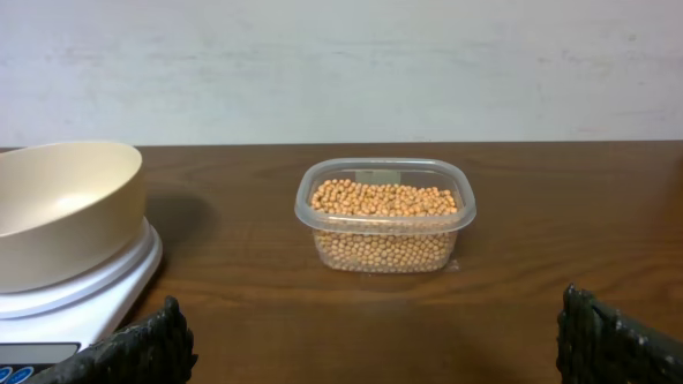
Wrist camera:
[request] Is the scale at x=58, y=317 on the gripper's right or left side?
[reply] Left
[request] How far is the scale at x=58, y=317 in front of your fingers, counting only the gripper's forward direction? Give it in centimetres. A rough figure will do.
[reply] 14 centimetres
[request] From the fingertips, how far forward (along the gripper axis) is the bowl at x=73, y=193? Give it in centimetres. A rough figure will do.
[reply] 26 centimetres
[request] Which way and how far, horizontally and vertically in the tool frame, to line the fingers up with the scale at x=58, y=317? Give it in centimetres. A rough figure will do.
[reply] Left by 23 centimetres, down by 12 centimetres
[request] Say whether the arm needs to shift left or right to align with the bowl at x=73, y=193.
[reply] Left
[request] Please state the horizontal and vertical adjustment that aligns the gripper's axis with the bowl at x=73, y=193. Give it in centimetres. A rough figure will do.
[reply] Left by 29 centimetres, down by 7 centimetres
